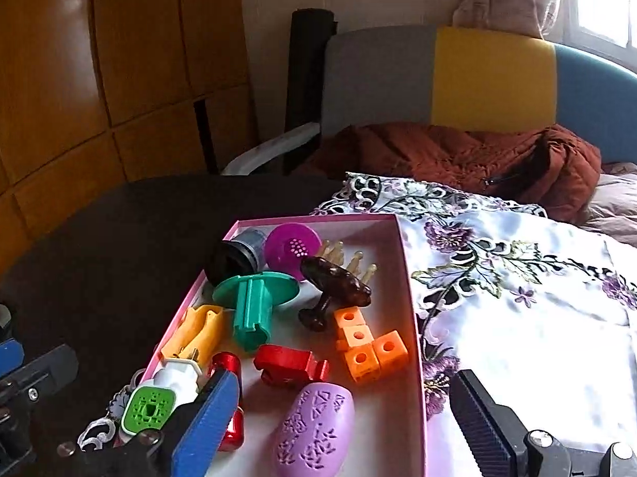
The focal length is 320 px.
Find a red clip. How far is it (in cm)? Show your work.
Pixel: (289, 363)
Edge pixels: (253, 361), (327, 375)
Span in the image = sqrt((327 - 253)^2 + (375 - 361)^2) = 75 px
Real span: about 4.9 cm
Depth = focal length * real span / span in the image = 320 * 4.9 / 75 = 20.9 cm
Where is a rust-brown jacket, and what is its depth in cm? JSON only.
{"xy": [449, 157], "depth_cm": 67.9}
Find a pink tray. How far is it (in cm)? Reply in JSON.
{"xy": [418, 389], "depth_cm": 18.3}
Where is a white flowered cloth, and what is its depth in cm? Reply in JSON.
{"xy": [578, 338], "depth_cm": 23.2}
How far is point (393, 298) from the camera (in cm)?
27.5
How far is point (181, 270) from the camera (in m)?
0.35
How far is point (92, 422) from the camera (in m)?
0.18
